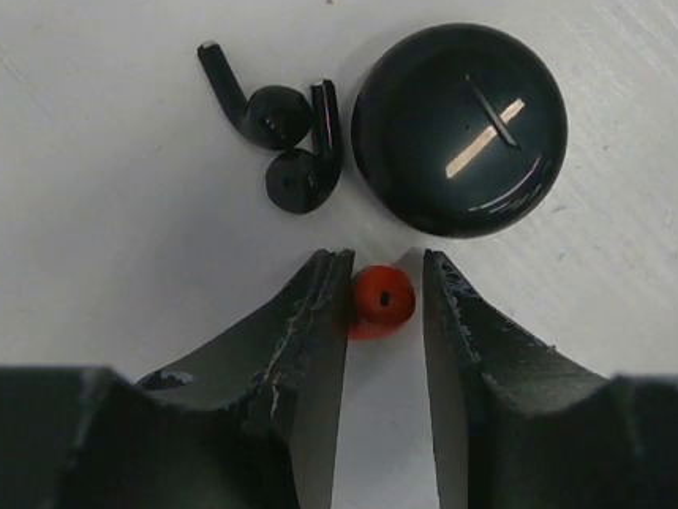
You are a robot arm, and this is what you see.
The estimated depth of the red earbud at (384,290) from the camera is 14 centimetres.
